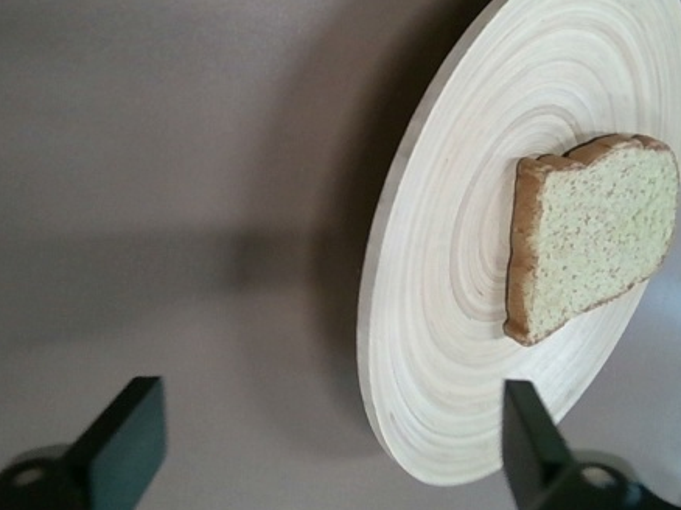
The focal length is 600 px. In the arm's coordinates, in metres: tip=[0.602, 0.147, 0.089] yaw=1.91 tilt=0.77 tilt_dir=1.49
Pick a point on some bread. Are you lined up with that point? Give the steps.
Bread: at (594, 207)
Going straight down, the gripper lands at: (179, 288)
Gap right in the picture ≈ 0.248 m
Gap up in the picture ≈ -0.029 m (measured parallel to the ground, though from here the point appears above the landing spot)
Picture right, in the arm's axes = (cos(yaw), sin(yaw)) = (cos(1.91), sin(1.91)) = (-0.333, 0.943)
Picture up, in the arm's axes = (-sin(yaw), cos(yaw)) = (-0.943, -0.333)
Move = gap right × picture right + gap up × picture up = 0.248 × (-0.333, 0.943) + (-0.029) × (-0.943, -0.333) = (-0.055, 0.244) m
Target = tip + move = (0.602, 0.147) + (-0.055, 0.244) = (0.547, 0.391) m
Distance to move = √((-0.055)² + 0.244²) = 0.250 m
Lined up (within 0.02 m)? 0.250 ≥ 0.02, so no
